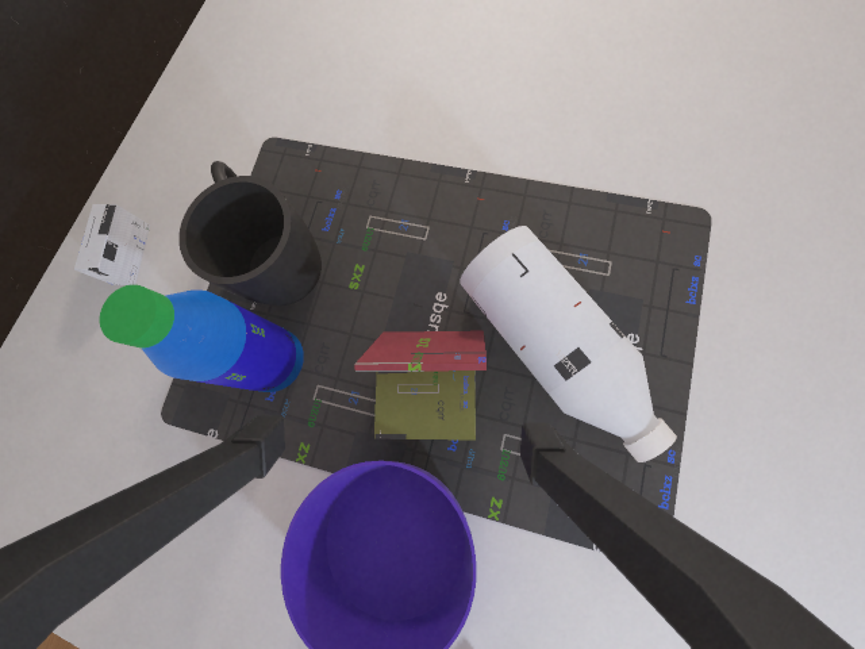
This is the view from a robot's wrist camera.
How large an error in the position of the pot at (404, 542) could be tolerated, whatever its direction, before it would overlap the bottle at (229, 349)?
About 86 millimetres
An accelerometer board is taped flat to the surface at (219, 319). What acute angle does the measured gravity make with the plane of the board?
About 25°
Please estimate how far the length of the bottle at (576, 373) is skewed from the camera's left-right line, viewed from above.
About 54°
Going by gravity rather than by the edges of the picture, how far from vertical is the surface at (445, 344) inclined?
About 26°
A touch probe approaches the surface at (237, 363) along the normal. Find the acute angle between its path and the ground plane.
About 0°
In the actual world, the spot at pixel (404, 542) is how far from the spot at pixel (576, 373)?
About 173 millimetres
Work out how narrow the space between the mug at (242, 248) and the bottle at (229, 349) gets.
About 12 millimetres
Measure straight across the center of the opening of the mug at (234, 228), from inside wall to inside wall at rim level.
About 73 millimetres
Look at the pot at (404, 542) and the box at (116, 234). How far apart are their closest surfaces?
About 261 millimetres
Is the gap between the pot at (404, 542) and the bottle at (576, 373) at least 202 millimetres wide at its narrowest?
No
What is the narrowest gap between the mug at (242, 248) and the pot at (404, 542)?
About 139 millimetres
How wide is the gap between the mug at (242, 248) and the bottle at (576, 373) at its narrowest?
About 118 millimetres
